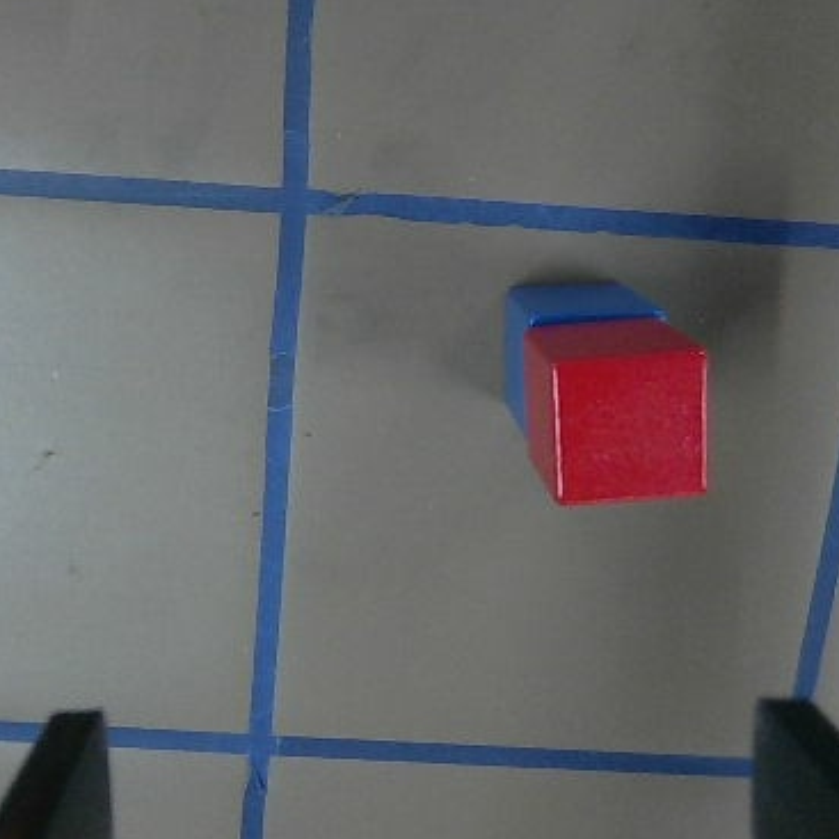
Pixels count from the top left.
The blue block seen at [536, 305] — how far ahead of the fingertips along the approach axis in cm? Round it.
That'd be 24 cm.
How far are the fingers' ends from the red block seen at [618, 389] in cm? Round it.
About 19 cm straight-line.
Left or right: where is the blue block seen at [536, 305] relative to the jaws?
For the blue block seen at [536, 305], it's right.
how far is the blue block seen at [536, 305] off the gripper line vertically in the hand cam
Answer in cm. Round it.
Estimate: 5 cm up.
